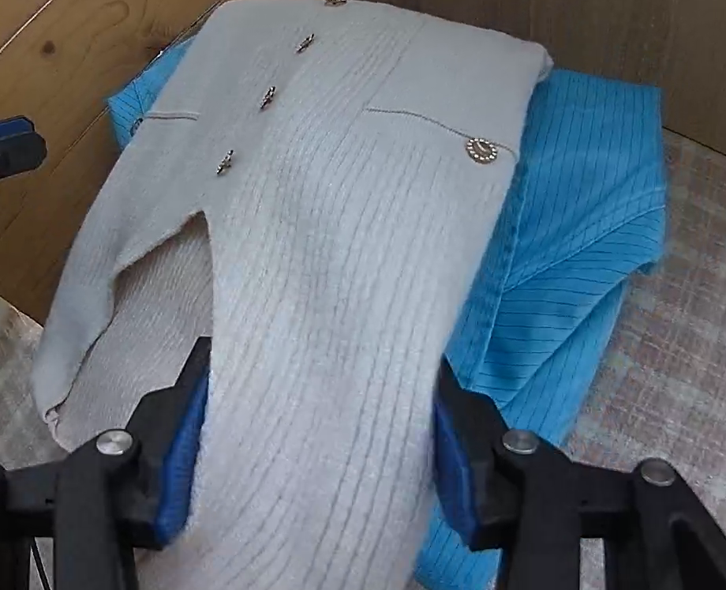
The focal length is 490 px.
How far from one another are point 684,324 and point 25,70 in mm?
422

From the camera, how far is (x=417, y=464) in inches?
3.99

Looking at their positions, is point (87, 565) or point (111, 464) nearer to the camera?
point (87, 565)

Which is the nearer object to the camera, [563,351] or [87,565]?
[87,565]

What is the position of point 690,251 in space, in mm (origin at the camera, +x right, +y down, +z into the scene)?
(195, -18, 240)

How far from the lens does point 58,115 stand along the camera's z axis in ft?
0.842

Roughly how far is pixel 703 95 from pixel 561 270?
16.8cm

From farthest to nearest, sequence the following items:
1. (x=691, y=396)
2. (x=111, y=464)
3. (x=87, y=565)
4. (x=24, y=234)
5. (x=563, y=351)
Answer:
1. (x=24, y=234)
2. (x=691, y=396)
3. (x=563, y=351)
4. (x=111, y=464)
5. (x=87, y=565)

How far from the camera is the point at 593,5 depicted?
214 millimetres

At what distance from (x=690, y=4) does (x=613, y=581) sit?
0.256 meters

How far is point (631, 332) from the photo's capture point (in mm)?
236

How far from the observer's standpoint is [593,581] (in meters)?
0.192

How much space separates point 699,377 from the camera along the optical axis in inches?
8.47

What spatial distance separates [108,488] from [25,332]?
35.2cm

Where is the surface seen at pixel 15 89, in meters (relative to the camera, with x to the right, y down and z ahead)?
(-0.218, -0.122, 0.227)

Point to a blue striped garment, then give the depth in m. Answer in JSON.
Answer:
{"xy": [575, 249], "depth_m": 0.179}

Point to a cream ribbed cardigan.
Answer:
(315, 289)

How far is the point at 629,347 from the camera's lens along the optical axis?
23.3 centimetres

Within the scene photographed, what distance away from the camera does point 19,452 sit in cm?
28.8
